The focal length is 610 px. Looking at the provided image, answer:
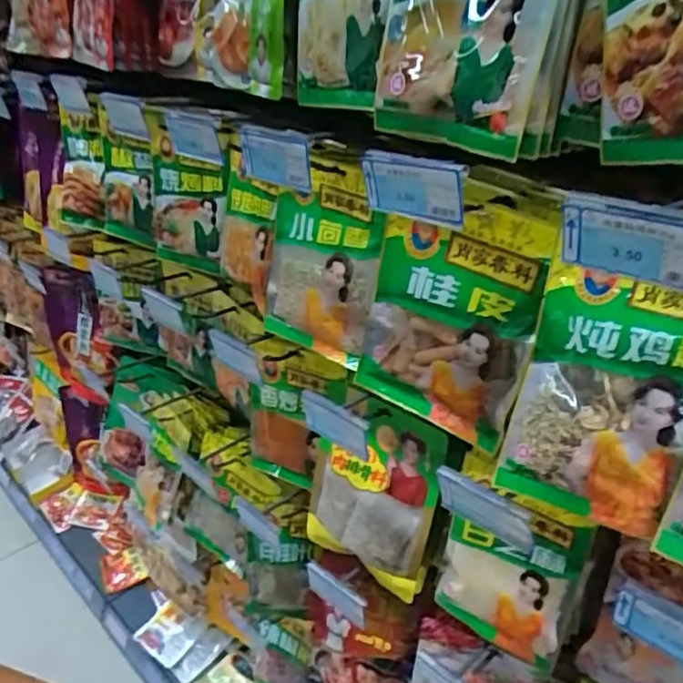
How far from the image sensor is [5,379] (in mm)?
1961

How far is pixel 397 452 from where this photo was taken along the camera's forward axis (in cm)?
62.7

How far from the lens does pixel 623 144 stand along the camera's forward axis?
0.374m

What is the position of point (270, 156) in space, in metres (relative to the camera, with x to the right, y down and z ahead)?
(-0.061, -0.157, 0.514)

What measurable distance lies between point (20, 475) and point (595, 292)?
5.820 feet

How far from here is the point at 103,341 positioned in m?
1.149

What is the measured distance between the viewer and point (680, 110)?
0.341 m

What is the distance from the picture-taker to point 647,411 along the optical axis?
37.1 centimetres

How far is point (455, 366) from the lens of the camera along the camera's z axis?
513 mm

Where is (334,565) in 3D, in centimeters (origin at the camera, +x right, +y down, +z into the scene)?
(-0.8, 25.9, 70.0)

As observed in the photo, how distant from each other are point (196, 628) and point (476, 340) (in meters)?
1.046

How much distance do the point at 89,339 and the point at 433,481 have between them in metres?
0.823

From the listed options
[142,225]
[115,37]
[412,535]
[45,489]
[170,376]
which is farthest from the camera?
[45,489]

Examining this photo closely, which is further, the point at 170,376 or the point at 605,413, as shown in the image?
the point at 170,376

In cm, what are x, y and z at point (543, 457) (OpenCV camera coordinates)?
(13.9, 8.0, 41.7)

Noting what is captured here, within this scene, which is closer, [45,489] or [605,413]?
[605,413]

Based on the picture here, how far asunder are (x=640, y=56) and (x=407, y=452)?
0.400m

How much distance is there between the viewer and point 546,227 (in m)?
0.443

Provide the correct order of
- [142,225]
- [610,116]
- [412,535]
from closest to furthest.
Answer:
1. [610,116]
2. [412,535]
3. [142,225]

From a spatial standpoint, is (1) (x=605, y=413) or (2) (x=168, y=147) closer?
(1) (x=605, y=413)

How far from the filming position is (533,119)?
15.35 inches

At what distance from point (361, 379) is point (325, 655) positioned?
0.424 metres

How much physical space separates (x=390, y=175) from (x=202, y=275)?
1.737ft
